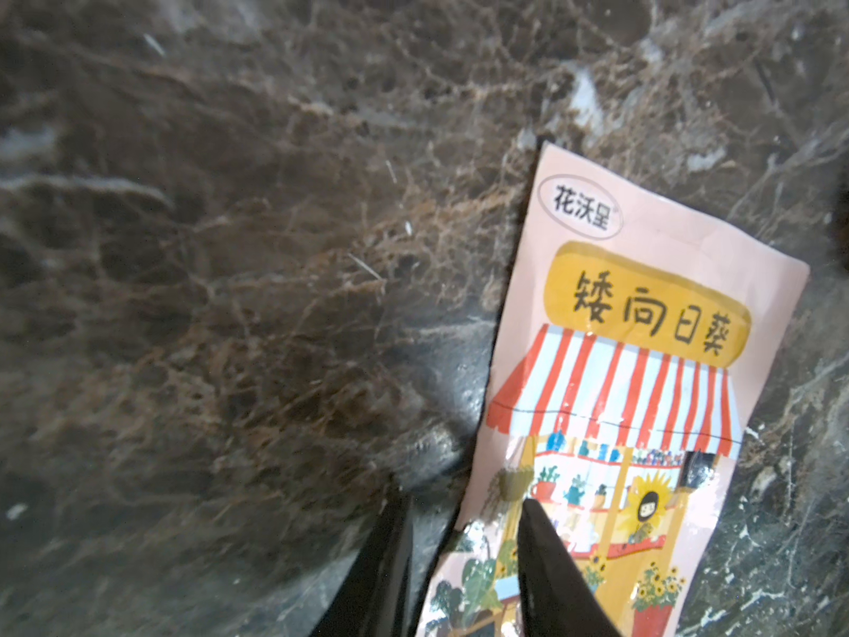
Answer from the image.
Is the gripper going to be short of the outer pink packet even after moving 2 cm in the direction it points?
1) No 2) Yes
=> 2)
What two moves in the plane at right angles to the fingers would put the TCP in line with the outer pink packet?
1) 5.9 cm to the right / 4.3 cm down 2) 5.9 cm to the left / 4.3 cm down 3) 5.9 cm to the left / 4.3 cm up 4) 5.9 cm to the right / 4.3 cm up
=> 4)
